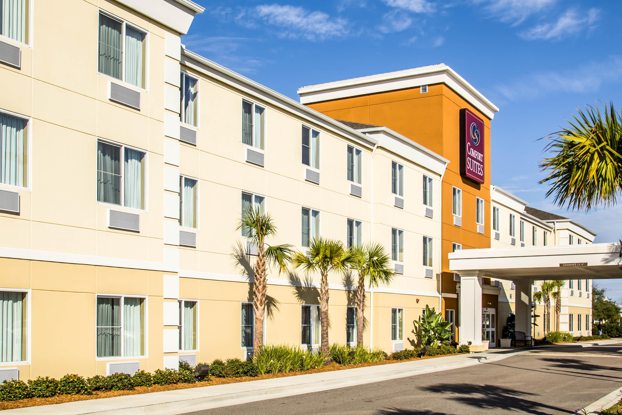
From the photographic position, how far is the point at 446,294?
40943mm

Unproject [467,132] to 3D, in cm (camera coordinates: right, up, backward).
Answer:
(937, 446, -4306)

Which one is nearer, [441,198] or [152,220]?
[152,220]

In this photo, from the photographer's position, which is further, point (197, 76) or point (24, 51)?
point (197, 76)

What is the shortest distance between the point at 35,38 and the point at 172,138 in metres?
4.99

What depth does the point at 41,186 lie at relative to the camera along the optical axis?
16115 mm

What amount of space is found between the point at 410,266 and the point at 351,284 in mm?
6920

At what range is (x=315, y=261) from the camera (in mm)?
26733

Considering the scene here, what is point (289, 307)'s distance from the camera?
87.0ft

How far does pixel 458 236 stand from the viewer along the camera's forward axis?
42.9m

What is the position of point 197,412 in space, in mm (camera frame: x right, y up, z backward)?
(-2315, -4183, -14941)

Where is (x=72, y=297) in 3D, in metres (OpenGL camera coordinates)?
(-5.52, -2.07, -16.72)

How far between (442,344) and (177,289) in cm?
2003

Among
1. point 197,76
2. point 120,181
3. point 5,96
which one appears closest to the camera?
point 5,96

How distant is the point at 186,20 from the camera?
20610mm

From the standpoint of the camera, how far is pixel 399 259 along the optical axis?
3549cm

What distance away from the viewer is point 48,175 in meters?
16.3

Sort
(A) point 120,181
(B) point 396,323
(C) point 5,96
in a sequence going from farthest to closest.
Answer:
(B) point 396,323, (A) point 120,181, (C) point 5,96

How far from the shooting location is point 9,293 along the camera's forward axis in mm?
15350

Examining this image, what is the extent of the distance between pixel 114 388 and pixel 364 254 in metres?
15.0

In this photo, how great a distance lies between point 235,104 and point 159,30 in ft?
16.3

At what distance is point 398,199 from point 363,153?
3.76 metres

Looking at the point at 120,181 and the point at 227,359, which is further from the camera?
the point at 227,359
